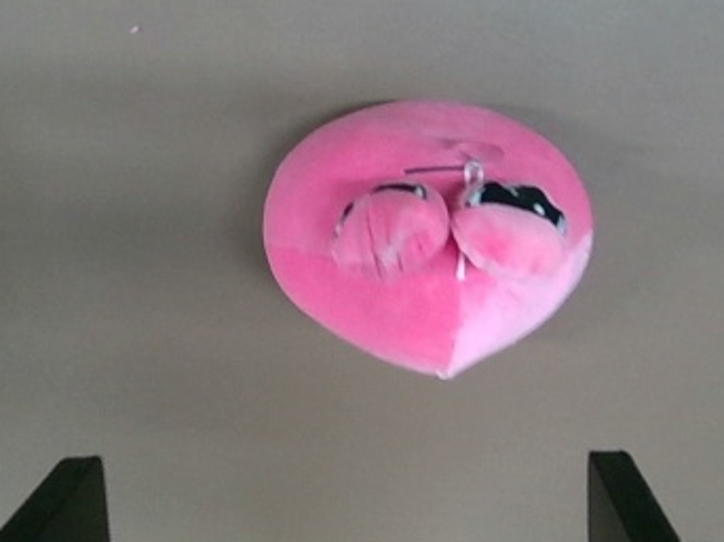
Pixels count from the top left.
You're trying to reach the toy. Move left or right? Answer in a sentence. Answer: Horizontally, the toy is offset from the gripper to the right.
